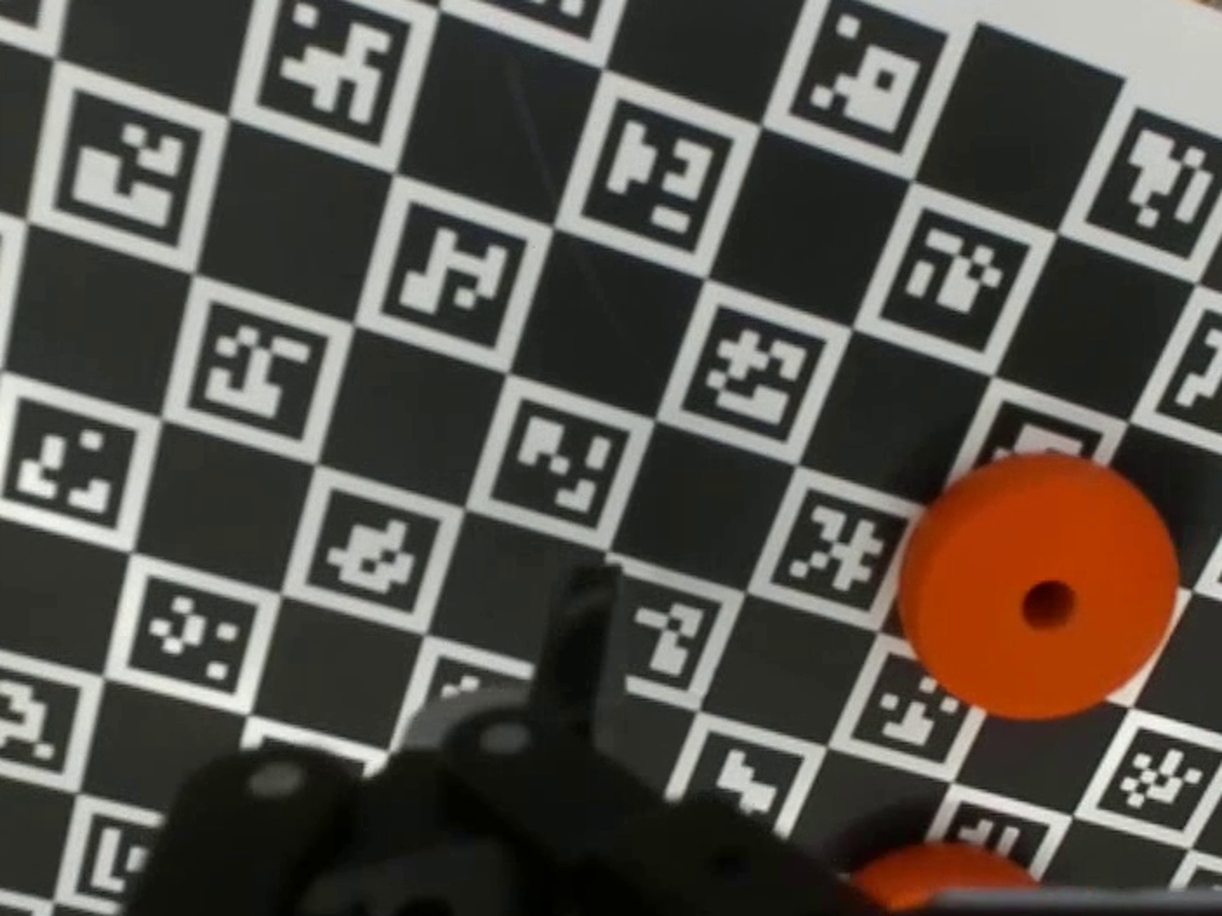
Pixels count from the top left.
<question>After mirroring the image top-to-bottom, is the orange disc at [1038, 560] on the right or left side?</question>
<answer>Right</answer>
<question>Which side edge, left or right, would the orange disc leave the frame through if it took the longest horizontal path out?</question>
<answer>Left</answer>
<question>To look directly at the checkered board at [343, 212], should a person sharing the camera's viewpoint turn left or right?</question>
<answer>Left</answer>
